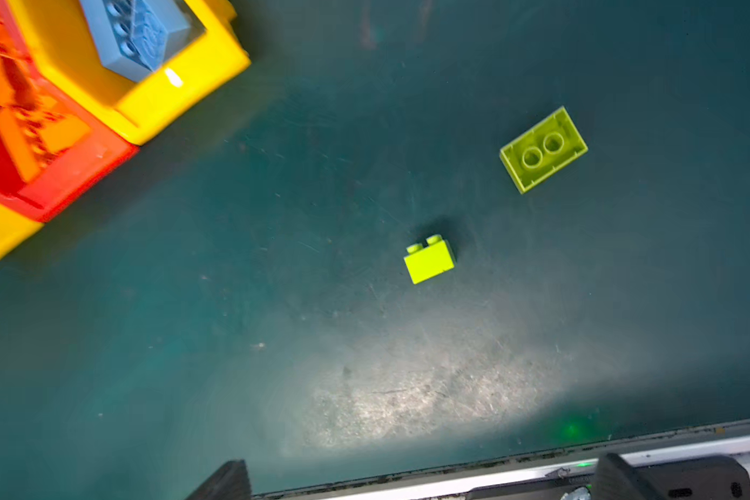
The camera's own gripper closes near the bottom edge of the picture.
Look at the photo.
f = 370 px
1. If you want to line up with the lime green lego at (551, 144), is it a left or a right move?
Hmm, right.
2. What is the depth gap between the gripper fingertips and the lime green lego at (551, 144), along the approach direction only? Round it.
I'd say 20 centimetres.
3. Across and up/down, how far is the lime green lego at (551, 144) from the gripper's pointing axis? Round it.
Go 10 centimetres to the right and 5 centimetres up.
